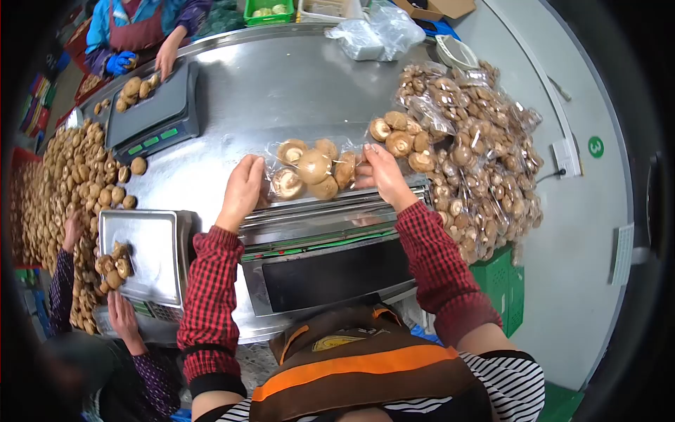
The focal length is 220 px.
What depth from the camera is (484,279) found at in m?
0.834

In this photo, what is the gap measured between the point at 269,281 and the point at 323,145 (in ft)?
1.046

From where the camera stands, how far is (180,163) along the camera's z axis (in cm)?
53.9

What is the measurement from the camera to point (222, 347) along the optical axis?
10.05 inches

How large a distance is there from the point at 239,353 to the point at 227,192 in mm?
1419

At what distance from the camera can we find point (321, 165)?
0.369m

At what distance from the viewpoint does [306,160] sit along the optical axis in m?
0.374

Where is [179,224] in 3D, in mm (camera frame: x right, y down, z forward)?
(-410, 53, 452)

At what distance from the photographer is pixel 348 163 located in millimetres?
386

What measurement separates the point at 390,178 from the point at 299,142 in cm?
18.2

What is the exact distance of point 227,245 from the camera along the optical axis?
1.024ft

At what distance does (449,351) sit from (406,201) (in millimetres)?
263

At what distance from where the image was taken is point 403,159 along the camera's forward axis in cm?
53.1

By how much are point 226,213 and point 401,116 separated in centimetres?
41.9

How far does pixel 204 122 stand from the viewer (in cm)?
57.5

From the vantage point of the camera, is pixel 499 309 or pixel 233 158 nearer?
pixel 233 158

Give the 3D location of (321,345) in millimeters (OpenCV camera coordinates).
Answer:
(-23, 226, 293)

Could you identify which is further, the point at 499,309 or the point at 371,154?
the point at 499,309

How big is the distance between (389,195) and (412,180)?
15.5 cm

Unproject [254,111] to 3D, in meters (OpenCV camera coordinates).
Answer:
(-0.260, -0.295, 0.609)
